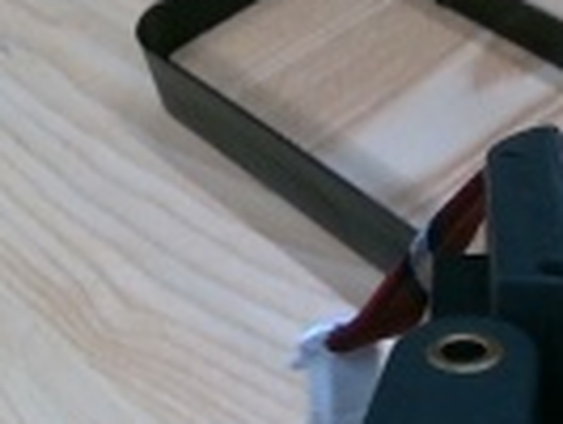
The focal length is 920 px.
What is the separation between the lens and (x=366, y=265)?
0.270 metres

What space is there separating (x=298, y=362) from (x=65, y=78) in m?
0.150

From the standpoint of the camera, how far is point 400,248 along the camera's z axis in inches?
9.77

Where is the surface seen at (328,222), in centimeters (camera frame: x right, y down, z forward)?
(1.5, 0.3, 27.5)

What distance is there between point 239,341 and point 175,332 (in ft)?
0.059

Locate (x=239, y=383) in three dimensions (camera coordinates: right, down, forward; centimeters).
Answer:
(-1.0, 4.5, 25.1)

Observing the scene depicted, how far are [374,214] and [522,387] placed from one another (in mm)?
182

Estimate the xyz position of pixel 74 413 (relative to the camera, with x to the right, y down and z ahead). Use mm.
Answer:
(-51, 51, 255)

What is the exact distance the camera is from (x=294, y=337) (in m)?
0.258

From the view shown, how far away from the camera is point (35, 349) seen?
27.0 cm

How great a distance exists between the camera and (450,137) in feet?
0.937

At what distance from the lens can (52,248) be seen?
0.293 m

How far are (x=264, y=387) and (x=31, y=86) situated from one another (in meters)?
0.154

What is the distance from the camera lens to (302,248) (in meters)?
0.278

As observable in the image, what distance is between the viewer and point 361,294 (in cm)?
26.3

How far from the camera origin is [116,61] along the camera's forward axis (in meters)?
0.348
